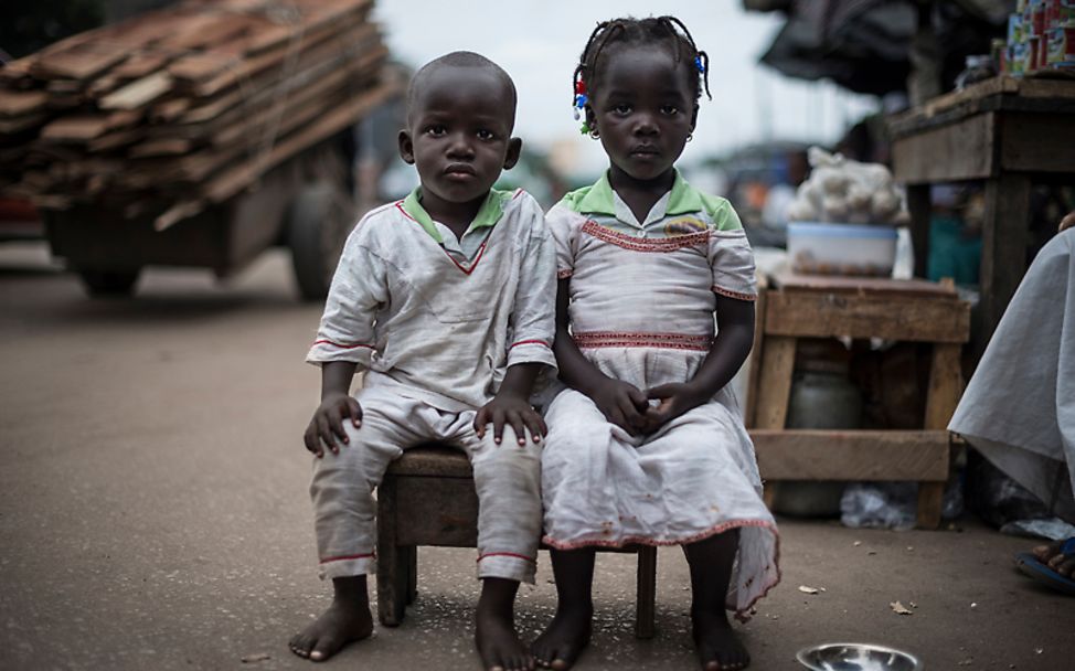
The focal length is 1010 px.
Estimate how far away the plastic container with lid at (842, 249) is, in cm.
352.5
